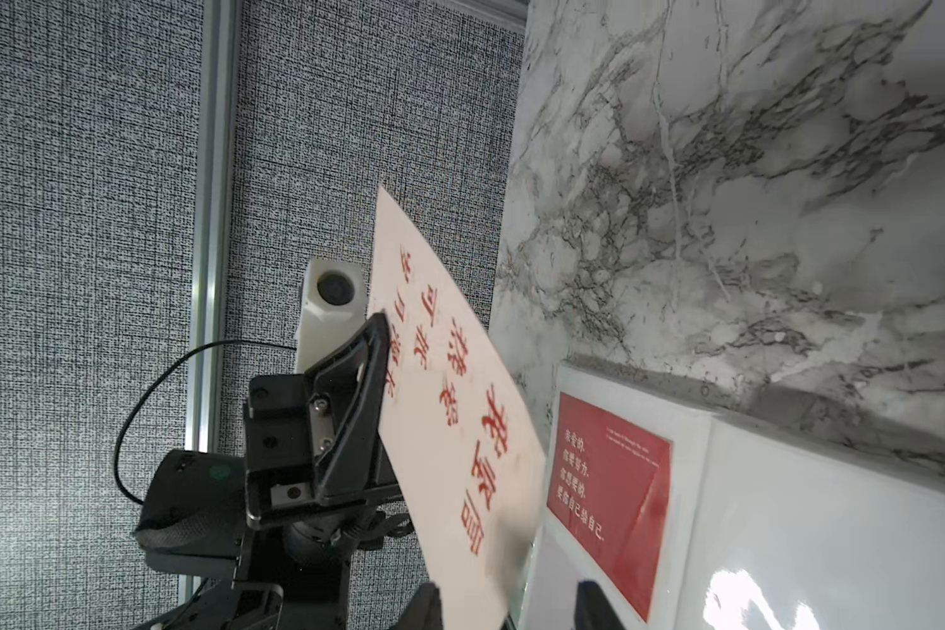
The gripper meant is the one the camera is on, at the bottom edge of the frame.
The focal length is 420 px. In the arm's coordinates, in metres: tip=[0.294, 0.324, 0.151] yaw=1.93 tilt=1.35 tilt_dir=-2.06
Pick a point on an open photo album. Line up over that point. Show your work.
Open photo album: pixel (903, 591)
Where the gripper would land: (897, 594)
Offset right in the image ~ 0.002 m
Offset up in the image ~ 0.002 m
Image right, in the arm's axes = (cos(yaw), sin(yaw)) = (cos(1.93), sin(1.93)) = (-0.352, 0.936)
Image up, in the arm's axes = (-sin(yaw), cos(yaw)) = (-0.936, -0.352)
Move = offset right * image right + offset up * image up = 0.002 * (-0.352, 0.936) + 0.002 * (-0.936, -0.352) = (-0.003, 0.001) m
Target = tip + move = (0.294, 0.324) + (-0.003, 0.001) = (0.291, 0.325) m
Distance to move = sqrt((-0.003)**2 + 0.001**2) = 0.003 m
Lined up to begin with (within 0.02 m)? 0.003 < 0.02, so yes
